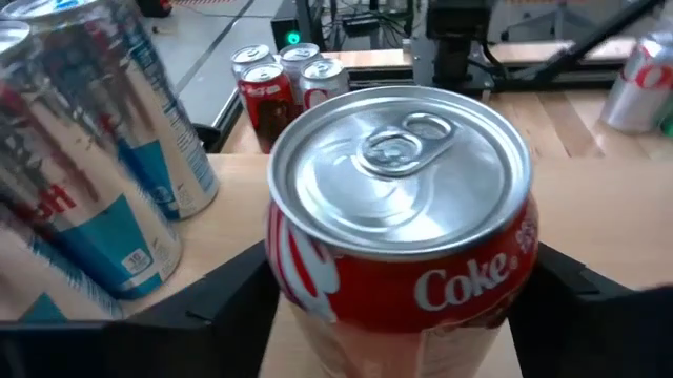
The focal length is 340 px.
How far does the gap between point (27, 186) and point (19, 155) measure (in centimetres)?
1.3

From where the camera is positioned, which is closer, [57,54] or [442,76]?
[57,54]

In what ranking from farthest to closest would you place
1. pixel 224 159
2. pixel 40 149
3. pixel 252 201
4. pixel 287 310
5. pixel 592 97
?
pixel 592 97 > pixel 224 159 > pixel 252 201 > pixel 287 310 > pixel 40 149

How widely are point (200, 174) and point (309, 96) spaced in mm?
236

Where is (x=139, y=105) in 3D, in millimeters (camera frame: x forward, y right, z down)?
(177, -105, -45)

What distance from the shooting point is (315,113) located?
0.296 ft

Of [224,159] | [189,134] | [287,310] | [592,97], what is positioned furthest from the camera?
[592,97]

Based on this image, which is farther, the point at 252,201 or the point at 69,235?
the point at 252,201

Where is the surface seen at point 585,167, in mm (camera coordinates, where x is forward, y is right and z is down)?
(235, 172, -17)

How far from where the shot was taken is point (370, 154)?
0.263 feet

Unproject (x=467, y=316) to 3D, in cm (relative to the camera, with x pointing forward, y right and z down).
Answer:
(7.0, 2.7, 2.6)

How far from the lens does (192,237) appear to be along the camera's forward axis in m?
0.225

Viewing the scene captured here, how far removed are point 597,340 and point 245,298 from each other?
7.0cm

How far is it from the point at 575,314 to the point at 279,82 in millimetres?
419

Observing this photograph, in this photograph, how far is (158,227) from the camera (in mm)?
190

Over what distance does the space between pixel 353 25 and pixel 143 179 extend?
2449 millimetres

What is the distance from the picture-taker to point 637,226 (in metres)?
0.199

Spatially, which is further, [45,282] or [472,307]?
[45,282]

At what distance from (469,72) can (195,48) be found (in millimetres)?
3102

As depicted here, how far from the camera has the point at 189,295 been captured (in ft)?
0.216

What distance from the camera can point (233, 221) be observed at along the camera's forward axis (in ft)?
0.761

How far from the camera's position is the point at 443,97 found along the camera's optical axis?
91mm

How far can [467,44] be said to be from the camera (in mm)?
531
